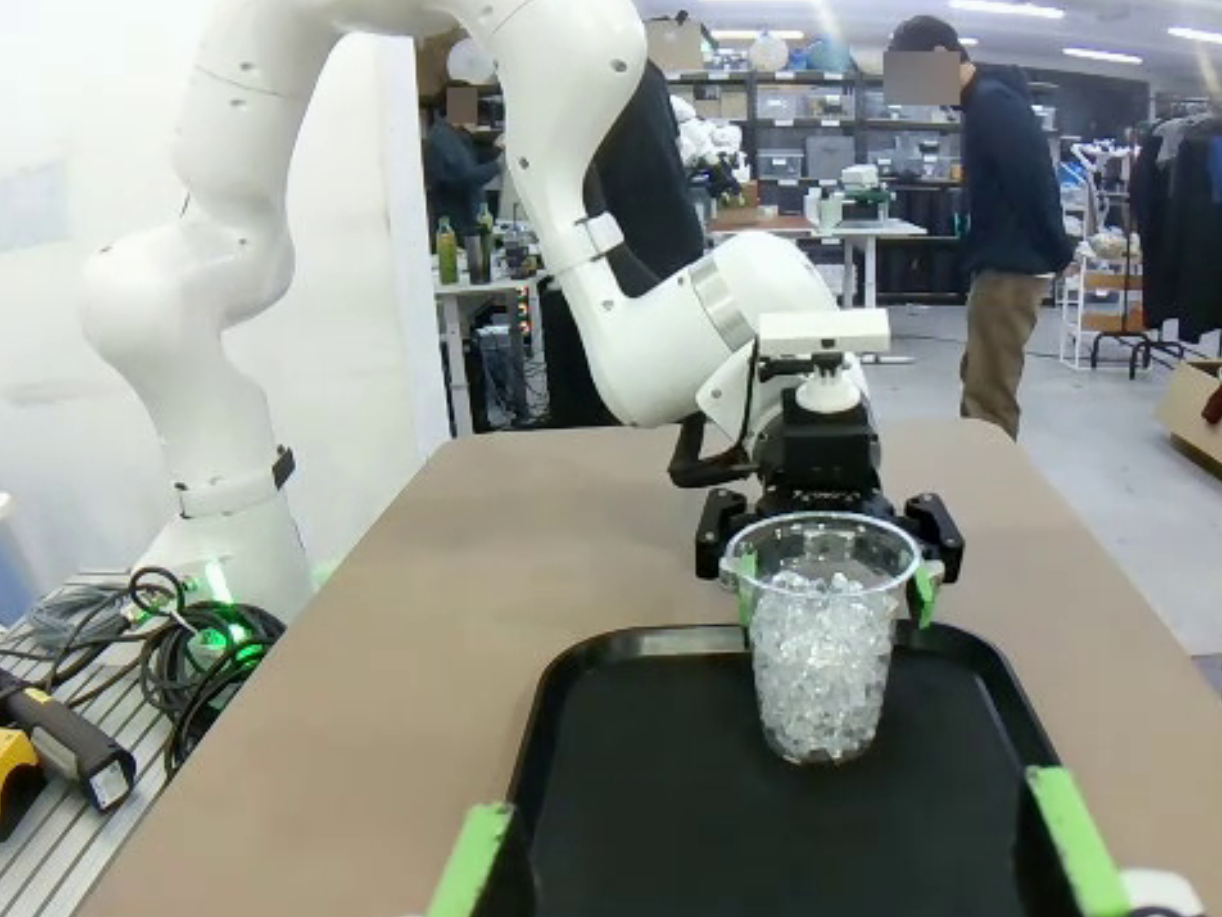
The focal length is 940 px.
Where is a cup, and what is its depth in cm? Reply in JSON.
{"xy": [815, 628], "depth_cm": 39.2}
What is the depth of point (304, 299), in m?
1.774
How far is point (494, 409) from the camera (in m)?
3.633
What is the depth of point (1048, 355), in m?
4.664
